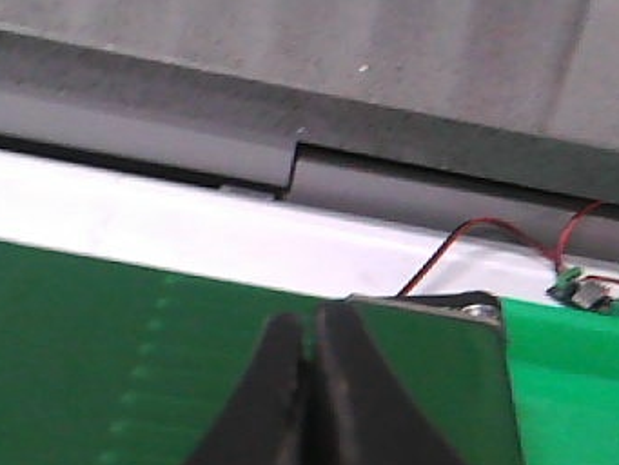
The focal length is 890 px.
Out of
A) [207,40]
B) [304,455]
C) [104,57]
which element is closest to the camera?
[304,455]

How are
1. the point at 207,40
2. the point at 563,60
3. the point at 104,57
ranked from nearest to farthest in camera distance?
the point at 104,57
the point at 207,40
the point at 563,60

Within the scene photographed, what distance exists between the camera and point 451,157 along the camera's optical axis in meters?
0.58

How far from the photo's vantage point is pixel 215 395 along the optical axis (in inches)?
14.68

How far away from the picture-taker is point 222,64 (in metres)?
0.57

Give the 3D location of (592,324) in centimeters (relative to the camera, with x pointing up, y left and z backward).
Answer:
(-5.1, -16.0, -51.6)

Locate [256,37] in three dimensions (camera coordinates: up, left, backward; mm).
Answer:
(138, 37, -622)

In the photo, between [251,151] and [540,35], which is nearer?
[251,151]

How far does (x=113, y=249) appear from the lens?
54.9 centimetres

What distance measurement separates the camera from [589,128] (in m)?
0.59

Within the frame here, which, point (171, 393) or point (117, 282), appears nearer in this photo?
point (171, 393)

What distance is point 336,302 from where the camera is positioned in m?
0.43

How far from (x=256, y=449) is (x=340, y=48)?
571 millimetres

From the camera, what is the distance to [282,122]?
0.58 metres

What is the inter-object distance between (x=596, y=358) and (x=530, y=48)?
28.1 centimetres

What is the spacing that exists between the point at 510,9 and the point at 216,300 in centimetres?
47.7

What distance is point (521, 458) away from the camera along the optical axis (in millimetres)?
371

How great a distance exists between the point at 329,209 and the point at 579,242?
6.86 inches

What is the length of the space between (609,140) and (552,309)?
12.9cm

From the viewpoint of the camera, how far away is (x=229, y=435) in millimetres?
85

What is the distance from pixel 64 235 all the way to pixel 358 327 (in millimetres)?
474

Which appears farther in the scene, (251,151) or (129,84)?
(251,151)

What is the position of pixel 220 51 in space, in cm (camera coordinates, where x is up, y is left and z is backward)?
(12.1, 6.0, -58.9)
